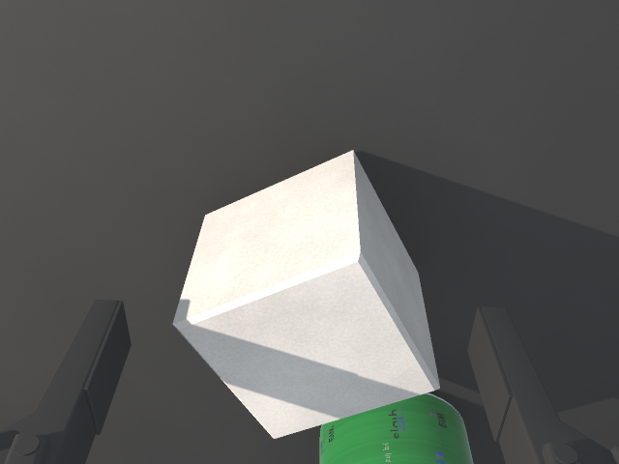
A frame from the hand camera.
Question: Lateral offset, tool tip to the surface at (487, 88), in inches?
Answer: right: 2.2

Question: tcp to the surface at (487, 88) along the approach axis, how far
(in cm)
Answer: 5.2

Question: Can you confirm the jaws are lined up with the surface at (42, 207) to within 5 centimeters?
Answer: Nope.

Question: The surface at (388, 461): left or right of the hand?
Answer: right

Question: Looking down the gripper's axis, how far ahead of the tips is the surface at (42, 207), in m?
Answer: 0.057

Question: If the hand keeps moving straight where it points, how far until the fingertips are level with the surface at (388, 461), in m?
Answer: 0.018

